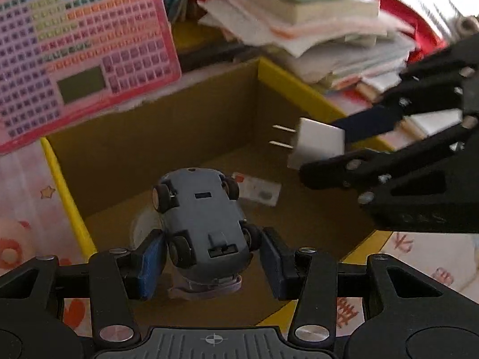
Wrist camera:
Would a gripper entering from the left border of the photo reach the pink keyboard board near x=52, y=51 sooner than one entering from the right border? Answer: yes
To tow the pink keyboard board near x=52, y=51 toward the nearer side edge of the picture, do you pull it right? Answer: no
